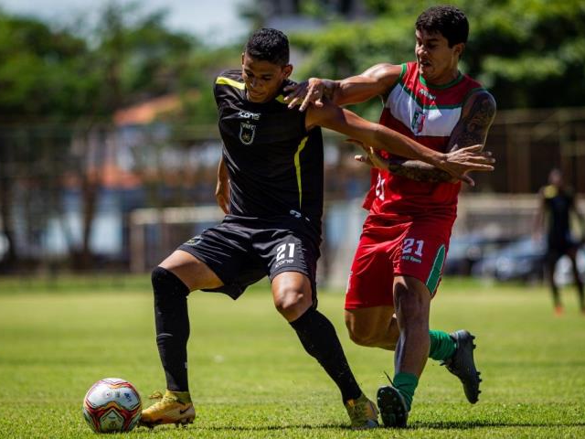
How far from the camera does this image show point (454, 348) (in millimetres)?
14948

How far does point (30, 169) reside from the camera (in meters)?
67.5

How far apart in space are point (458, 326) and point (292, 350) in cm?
626

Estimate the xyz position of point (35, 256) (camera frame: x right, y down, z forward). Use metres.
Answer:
(-7.50, 1.08, 66.91)

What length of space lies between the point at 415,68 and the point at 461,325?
18.9 meters

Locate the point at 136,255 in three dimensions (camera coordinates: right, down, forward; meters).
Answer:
(-4.80, 1.11, 70.77)

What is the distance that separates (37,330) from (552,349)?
1111 centimetres

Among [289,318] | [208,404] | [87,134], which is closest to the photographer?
[289,318]

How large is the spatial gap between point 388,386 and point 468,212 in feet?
202

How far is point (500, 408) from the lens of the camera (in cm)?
1539

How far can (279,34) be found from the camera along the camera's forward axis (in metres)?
13.4

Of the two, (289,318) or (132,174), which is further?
(132,174)

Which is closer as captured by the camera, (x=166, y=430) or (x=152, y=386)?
(x=166, y=430)

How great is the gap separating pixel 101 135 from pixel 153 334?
35452mm

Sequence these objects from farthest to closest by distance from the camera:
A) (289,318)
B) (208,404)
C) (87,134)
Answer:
(87,134) > (208,404) > (289,318)

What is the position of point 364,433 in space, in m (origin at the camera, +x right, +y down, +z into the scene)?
(0.39, 1.17, 12.55)

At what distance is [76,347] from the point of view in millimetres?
28389

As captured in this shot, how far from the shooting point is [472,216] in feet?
244

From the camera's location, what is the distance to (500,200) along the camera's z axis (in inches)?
3008

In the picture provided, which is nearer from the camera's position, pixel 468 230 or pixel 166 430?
pixel 166 430

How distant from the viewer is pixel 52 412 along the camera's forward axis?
50.2ft

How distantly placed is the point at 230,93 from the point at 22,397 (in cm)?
445

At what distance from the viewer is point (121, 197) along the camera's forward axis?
7009 cm
